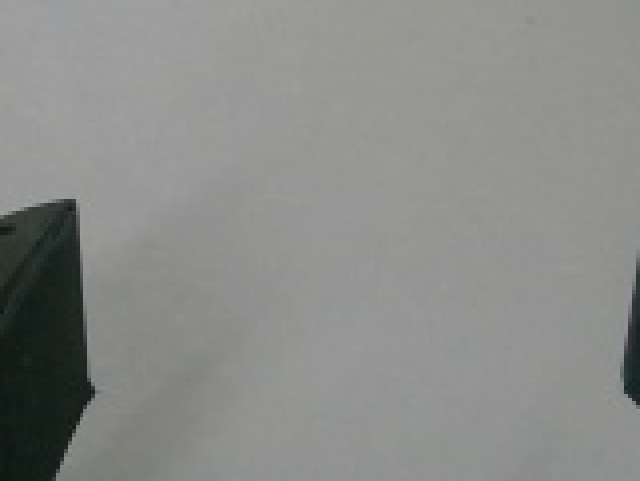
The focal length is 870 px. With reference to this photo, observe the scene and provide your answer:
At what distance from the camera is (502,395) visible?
0.638 ft

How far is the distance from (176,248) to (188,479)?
0.156 feet

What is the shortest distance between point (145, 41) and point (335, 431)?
99 millimetres

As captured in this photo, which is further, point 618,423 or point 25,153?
point 618,423

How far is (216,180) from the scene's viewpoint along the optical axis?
0.190m

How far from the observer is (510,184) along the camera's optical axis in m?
0.228

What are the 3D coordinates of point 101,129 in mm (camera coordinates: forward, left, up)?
(184, 47, 24)

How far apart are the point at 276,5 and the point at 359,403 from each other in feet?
0.349

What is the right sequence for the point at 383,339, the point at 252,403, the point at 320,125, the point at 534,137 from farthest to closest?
the point at 534,137, the point at 320,125, the point at 383,339, the point at 252,403

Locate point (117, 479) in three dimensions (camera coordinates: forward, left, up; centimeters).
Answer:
(15.0, 3.6, -4.2)

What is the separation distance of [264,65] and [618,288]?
10.7 centimetres

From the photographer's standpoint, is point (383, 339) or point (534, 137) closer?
point (383, 339)

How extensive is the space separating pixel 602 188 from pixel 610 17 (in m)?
0.073

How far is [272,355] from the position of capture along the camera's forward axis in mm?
175

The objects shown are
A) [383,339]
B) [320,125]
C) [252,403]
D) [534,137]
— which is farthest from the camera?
[534,137]

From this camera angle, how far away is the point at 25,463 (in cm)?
8.0

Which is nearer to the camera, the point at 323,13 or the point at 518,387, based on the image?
the point at 518,387

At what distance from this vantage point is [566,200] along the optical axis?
0.234 m

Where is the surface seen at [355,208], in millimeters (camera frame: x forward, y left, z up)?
(202, -8, 7)

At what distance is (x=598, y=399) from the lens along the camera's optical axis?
205mm

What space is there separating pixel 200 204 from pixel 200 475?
58mm

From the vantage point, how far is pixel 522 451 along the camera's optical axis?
0.622ft

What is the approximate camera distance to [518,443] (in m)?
0.190
